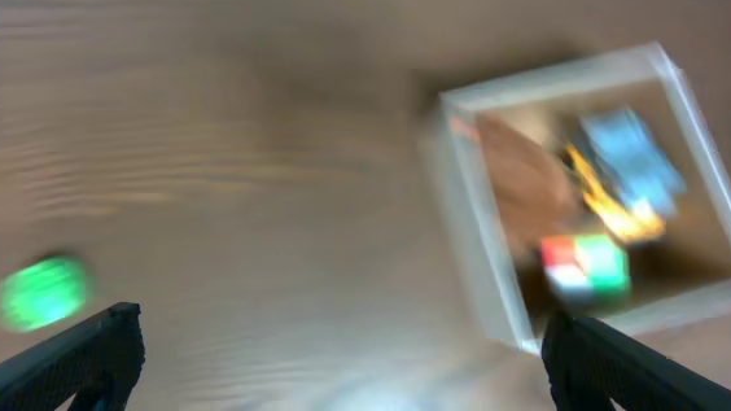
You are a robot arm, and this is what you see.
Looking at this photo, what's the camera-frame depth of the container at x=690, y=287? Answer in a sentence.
The distance from the camera to the container is 340 mm.

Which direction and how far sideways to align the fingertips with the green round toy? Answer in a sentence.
Relative to the jaws, the side-to-side position of the green round toy is 248 mm to the left.

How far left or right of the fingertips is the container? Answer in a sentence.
The TCP must translate sideways to align with the container, by 288 mm to the right.

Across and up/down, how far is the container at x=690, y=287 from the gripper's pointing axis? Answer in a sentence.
To center the container at x=690, y=287 on the tool axis, the gripper moves 288 mm to the right and 157 mm down.

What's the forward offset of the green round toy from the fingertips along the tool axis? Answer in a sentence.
For the fingertips to be even with the green round toy, the arm must advance 200 mm.

